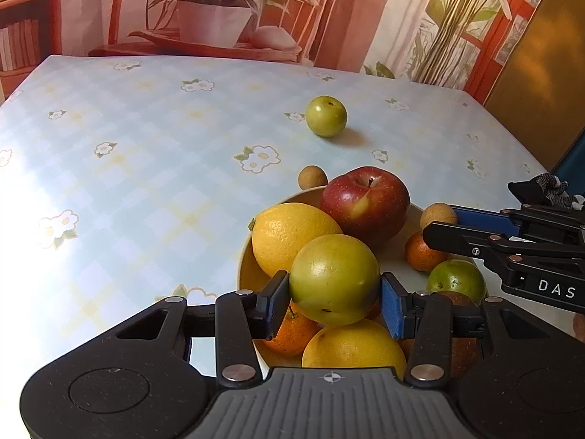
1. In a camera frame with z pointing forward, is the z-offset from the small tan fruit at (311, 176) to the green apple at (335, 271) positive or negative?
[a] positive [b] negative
b
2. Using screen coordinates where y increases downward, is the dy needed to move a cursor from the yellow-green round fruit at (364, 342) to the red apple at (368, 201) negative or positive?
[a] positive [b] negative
b
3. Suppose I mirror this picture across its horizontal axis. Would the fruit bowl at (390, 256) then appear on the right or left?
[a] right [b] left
a
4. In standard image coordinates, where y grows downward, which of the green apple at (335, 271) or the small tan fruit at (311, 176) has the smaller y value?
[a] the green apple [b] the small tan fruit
b
